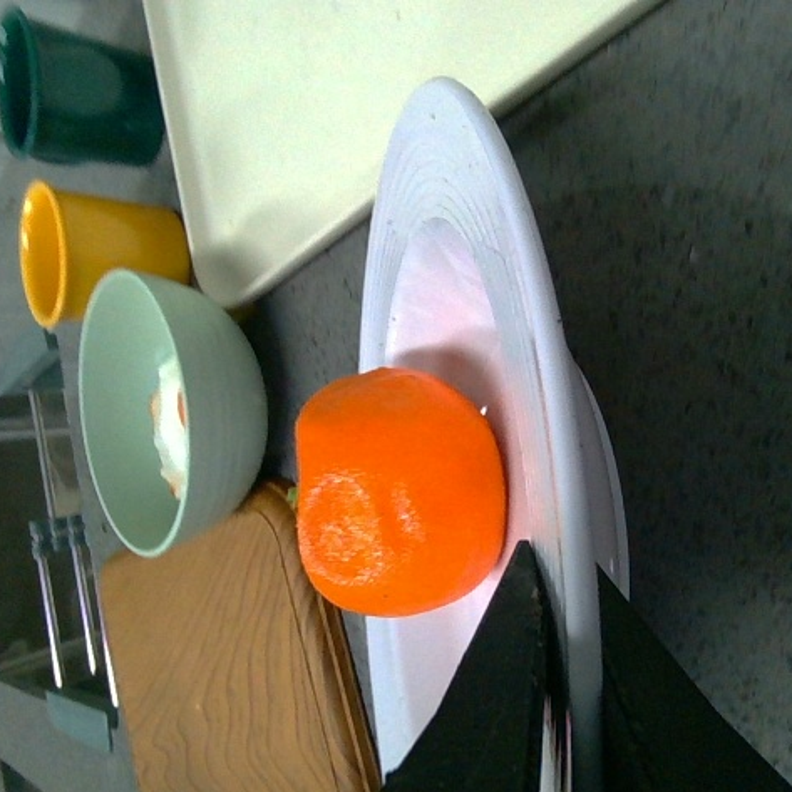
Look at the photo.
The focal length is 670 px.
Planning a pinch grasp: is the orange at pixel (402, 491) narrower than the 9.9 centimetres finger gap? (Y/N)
Y
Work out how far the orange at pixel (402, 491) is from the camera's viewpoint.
0.143 metres from the camera.
